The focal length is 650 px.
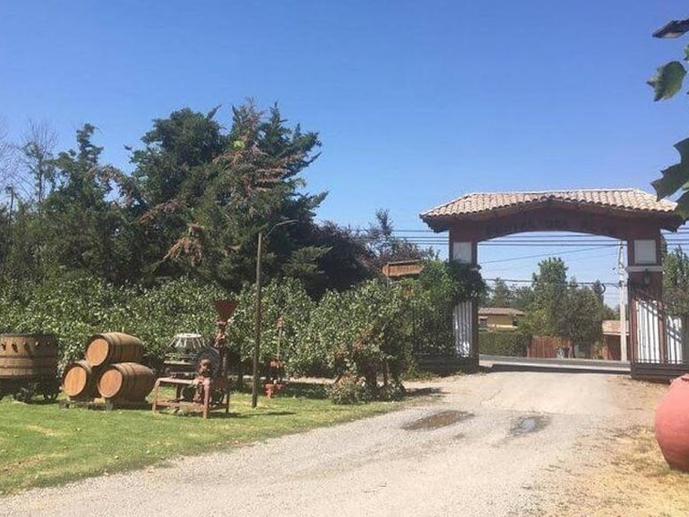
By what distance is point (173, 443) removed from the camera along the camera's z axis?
1004cm

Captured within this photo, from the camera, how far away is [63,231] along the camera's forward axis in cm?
2643

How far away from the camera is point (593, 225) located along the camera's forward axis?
74.1ft

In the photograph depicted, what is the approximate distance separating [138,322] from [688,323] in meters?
16.4

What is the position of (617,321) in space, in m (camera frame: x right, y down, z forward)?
(30.38, 7.03, 72.64)

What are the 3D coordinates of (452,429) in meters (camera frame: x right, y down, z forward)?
(1.97, 3.12, 11.90)

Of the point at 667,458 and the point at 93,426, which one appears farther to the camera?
the point at 93,426

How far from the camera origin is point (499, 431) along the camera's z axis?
11791 mm

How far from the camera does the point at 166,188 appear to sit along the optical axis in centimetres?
2732

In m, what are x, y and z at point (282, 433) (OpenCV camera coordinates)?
(-1.08, 3.04, 11.38)

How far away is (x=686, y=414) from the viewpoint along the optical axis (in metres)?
8.25

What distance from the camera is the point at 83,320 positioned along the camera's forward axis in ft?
63.6

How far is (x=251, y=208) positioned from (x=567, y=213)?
443 inches

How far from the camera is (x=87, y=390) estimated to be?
563 inches

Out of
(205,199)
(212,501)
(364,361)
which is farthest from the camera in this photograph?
(205,199)

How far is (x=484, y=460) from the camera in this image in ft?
30.0

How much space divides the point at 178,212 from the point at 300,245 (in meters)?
5.01

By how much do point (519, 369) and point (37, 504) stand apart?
20649 millimetres

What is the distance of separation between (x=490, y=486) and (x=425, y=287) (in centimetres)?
1570

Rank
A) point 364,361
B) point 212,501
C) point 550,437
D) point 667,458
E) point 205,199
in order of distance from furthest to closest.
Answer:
point 205,199 > point 364,361 > point 550,437 > point 667,458 > point 212,501

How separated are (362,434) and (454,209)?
45.7ft

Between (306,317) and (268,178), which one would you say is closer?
(306,317)

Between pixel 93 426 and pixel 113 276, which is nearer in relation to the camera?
pixel 93 426
